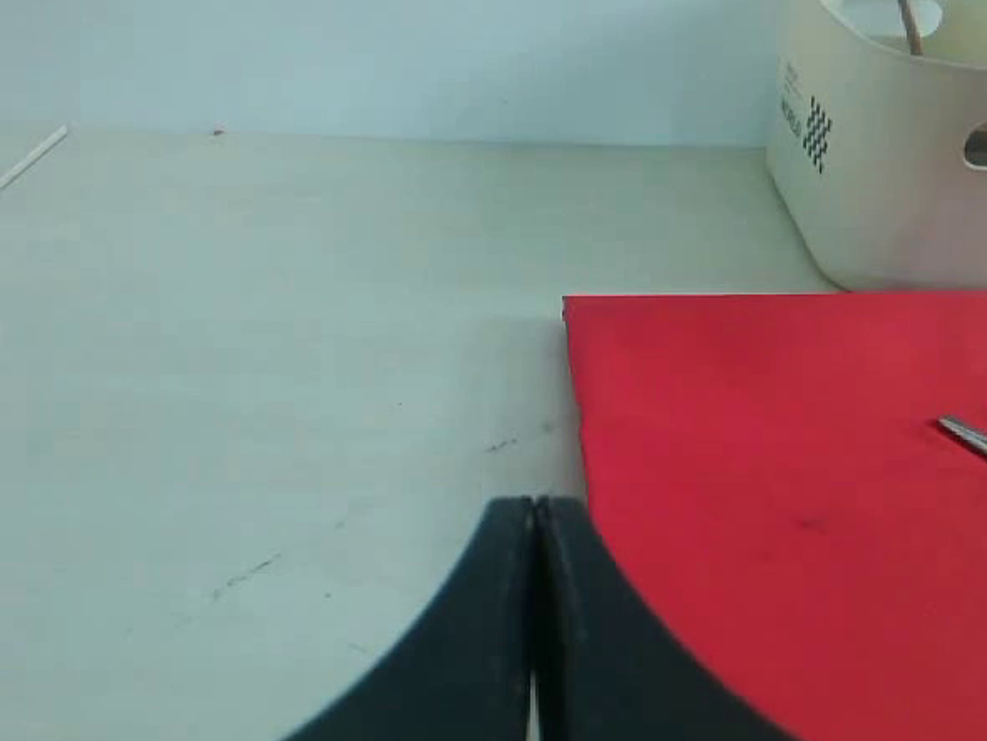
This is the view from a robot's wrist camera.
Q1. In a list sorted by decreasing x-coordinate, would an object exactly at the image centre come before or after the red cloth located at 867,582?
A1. After

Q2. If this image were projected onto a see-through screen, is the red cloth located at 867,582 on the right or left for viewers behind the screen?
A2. Left

